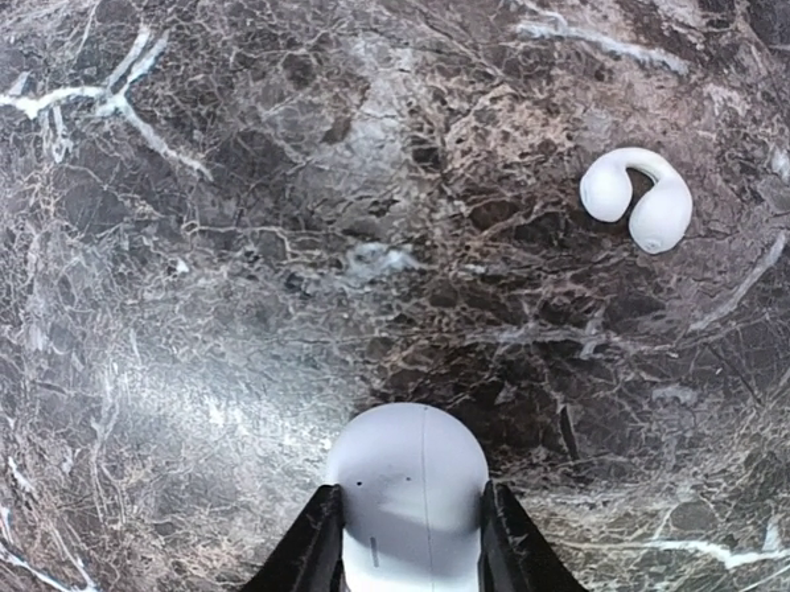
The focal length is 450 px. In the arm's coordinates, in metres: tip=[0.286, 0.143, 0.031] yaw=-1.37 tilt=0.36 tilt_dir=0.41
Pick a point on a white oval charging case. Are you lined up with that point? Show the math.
White oval charging case: at (407, 480)
Spot straight below the gripper: (411, 506)
Error right in the picture: about -0.001 m
Error up in the picture: about 0.011 m
Picture right, in the arm's axes = (cos(yaw), sin(yaw)) = (cos(-1.37), sin(-1.37)) = (0.199, -0.980)
Picture up, in the arm's axes = (-sin(yaw), cos(yaw)) = (0.980, 0.199)
Move = error right * picture right + error up * picture up = -0.001 * (0.199, -0.980) + 0.011 * (0.980, 0.199) = (0.011, 0.003) m
Target = tip + move = (0.286, 0.143) + (0.011, 0.003) = (0.297, 0.146) m
Length of the move = sqrt(0.011^2 + 0.003^2) = 0.011 m
Lined up (within 0.02 m)? 0.011 < 0.02, so yes
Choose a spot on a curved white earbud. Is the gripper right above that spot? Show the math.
Curved white earbud: at (637, 198)
Spot straight below the gripper: (411, 506)
Error right in the picture: about 0.053 m
Error up in the picture: about 0.070 m
Picture right, in the arm's axes = (cos(yaw), sin(yaw)) = (cos(-1.37), sin(-1.37)) = (0.199, -0.980)
Picture up, in the arm's axes = (-sin(yaw), cos(yaw)) = (0.980, 0.199)
Move = error right * picture right + error up * picture up = 0.053 * (0.199, -0.980) + 0.070 * (0.980, 0.199) = (0.079, -0.038) m
Target = tip + move = (0.286, 0.143) + (0.079, -0.038) = (0.365, 0.105) m
Length of the move = sqrt(0.079^2 + (-0.038)^2) = 0.088 m
Lined up (within 0.02 m)? 0.088 >= 0.02, so no
